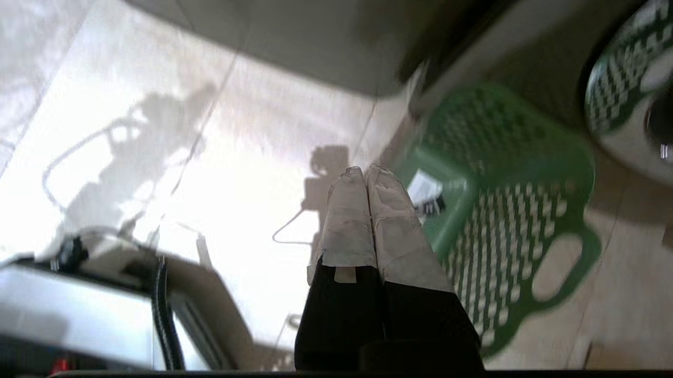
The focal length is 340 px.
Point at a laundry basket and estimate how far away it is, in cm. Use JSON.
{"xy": [508, 163], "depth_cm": 67.5}
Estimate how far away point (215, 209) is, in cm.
76.1
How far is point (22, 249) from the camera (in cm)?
71.6
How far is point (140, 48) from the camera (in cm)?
76.9
